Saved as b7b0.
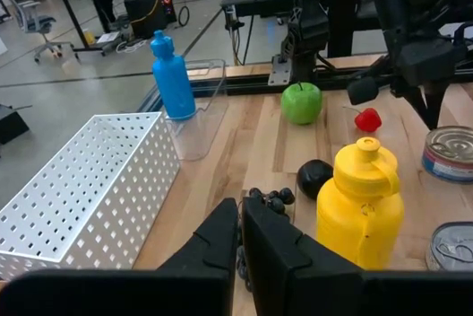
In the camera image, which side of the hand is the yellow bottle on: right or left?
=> right
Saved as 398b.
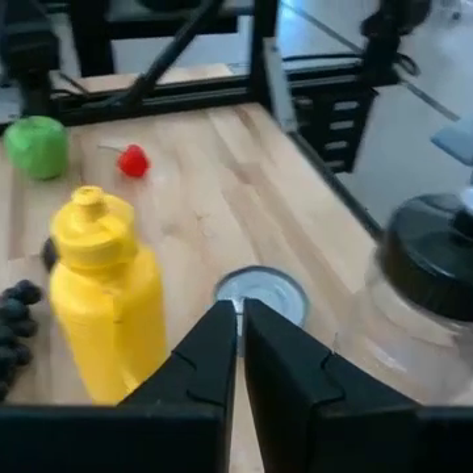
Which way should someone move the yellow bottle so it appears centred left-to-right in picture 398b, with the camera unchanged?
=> right
